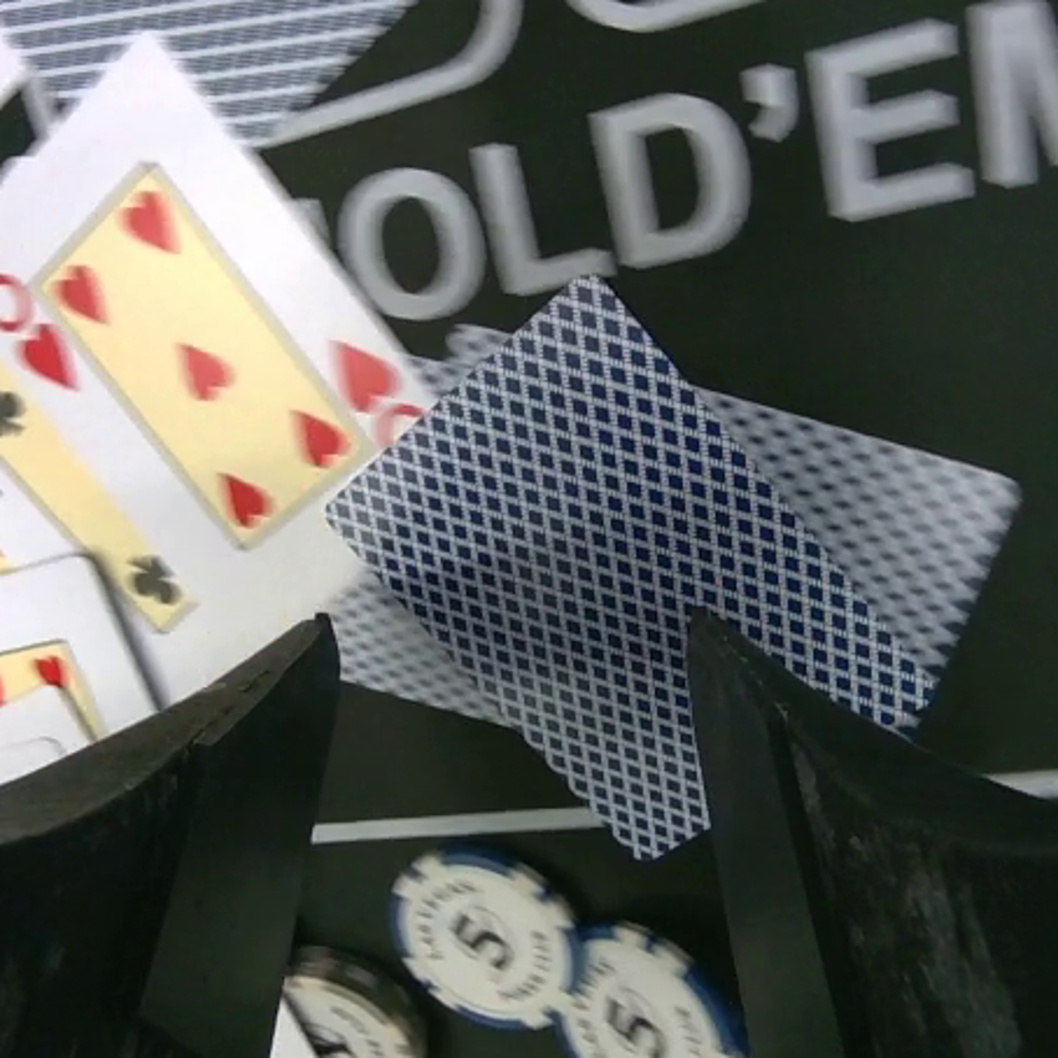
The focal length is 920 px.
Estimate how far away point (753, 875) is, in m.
0.11
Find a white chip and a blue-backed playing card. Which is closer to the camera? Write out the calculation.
White chip: pixel (483, 933), depth ≈ 17.6 cm
Blue-backed playing card: pixel (555, 518), depth ≈ 14.9 cm
Comparison: 14.9 < 17.6
Closer to the camera: blue-backed playing card
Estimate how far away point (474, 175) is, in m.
0.14
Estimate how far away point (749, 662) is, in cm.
12.3
